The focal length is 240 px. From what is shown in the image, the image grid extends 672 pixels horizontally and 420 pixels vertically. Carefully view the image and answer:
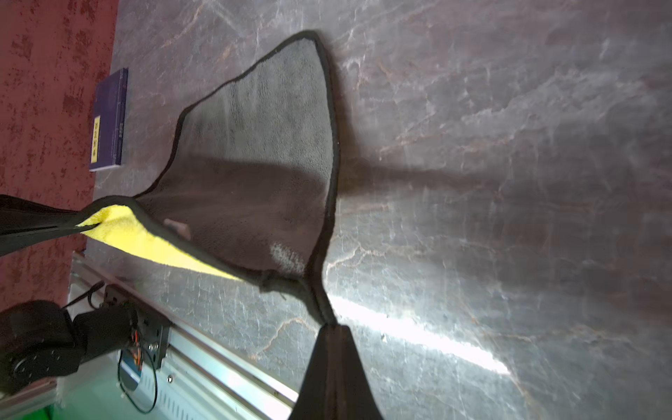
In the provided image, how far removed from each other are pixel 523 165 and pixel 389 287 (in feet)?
0.435

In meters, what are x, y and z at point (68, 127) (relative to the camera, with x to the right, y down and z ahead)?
(-0.590, -0.168, 0.525)

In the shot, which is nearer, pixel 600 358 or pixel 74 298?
pixel 600 358

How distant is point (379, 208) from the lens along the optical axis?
215 mm

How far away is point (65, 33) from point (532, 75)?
0.826 m

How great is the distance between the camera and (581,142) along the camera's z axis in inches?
6.09

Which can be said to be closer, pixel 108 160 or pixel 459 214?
pixel 459 214

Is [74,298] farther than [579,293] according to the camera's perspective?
Yes

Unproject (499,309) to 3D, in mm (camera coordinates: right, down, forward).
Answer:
(120, 68, 169)

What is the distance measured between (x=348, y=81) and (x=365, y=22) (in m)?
0.056

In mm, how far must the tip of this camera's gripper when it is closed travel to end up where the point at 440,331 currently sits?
130

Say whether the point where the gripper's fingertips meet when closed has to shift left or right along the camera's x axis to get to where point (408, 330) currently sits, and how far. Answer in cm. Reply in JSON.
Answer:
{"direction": "right", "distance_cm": 6.3}

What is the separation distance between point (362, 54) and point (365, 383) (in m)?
0.252

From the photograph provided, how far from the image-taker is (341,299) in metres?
0.226

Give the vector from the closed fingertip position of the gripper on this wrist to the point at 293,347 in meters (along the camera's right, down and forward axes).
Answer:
(-0.041, 0.086, 0.153)

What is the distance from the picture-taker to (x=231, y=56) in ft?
1.070

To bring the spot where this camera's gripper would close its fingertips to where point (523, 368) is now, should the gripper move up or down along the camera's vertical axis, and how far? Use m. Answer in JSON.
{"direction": "down", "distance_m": 0.052}

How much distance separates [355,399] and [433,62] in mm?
229

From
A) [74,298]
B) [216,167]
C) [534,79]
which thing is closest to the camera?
[534,79]

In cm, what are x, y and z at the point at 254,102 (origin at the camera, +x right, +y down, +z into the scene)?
(-9.4, -11.9, 28.5)

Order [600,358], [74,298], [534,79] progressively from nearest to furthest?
[600,358], [534,79], [74,298]

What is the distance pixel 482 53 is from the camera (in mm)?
185

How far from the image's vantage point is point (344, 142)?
9.26 inches

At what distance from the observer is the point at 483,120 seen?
0.182m

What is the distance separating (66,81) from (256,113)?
1.836 feet

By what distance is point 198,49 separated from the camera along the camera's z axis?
14.34 inches

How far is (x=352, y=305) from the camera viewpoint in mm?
221
